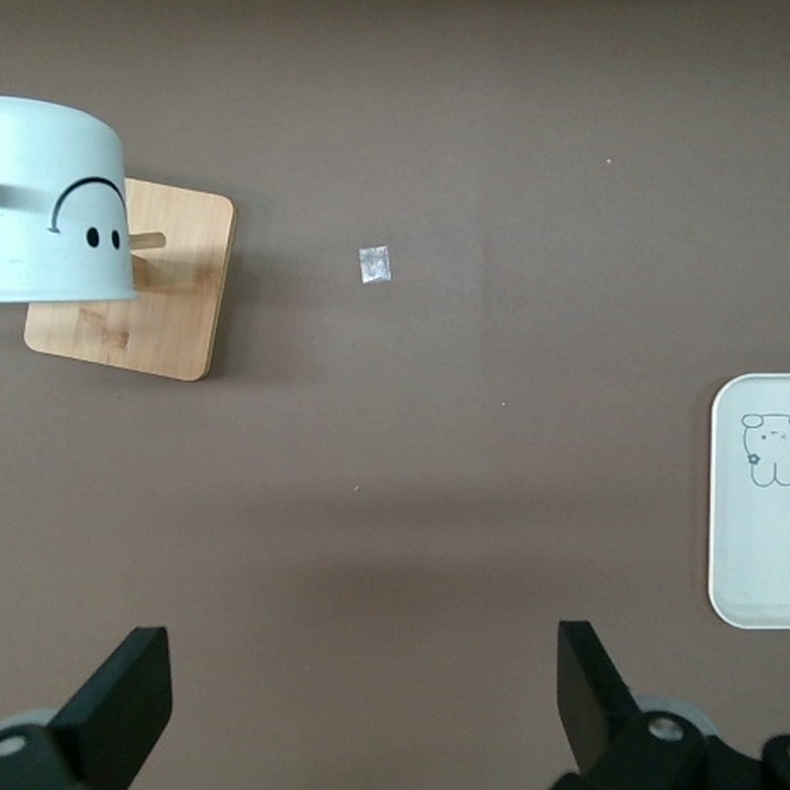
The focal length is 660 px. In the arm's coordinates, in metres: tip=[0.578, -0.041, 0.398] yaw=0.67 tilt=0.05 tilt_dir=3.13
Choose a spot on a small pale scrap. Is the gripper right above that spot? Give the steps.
Small pale scrap: pixel (372, 259)
Spot straight below the gripper: (415, 433)
Gap right in the image ≈ -0.033 m
Gap up in the image ≈ 0.151 m
Image right, in the arm's axes = (cos(yaw), sin(yaw)) = (cos(0.67), sin(0.67)) = (0.784, 0.621)
Image up, in the arm's axes = (-sin(yaw), cos(yaw)) = (-0.621, 0.784)
Move = gap right * image right + gap up * image up = -0.033 * (0.784, 0.621) + 0.151 * (-0.621, 0.784) = (-0.120, 0.098) m
New position = tip + move = (0.578, -0.041) + (-0.120, 0.098) = (0.458, 0.057) m
Distance to move = sqrt((-0.120)^2 + 0.098^2) = 0.155 m
Lined up (within 0.02 m)? 0.155 >= 0.02, so no
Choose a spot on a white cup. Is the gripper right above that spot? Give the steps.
White cup: pixel (21, 225)
Spot straight below the gripper: (415, 433)
Gap right in the image ≈ -0.156 m
Gap up in the image ≈ 0.129 m
Image right, in the arm's axes = (cos(yaw), sin(yaw)) = (cos(0.67), sin(0.67)) = (0.784, 0.621)
Image up, in the arm's axes = (-sin(yaw), cos(yaw)) = (-0.621, 0.784)
Move = gap right * image right + gap up * image up = -0.156 * (0.784, 0.621) + 0.129 * (-0.621, 0.784) = (-0.202, 0.004) m
New position = tip + move = (0.578, -0.041) + (-0.202, 0.004) = (0.376, -0.037) m
Distance to move = sqrt((-0.202)^2 + 0.004^2) = 0.202 m
Lined up (within 0.02 m)? 0.202 >= 0.02, so no
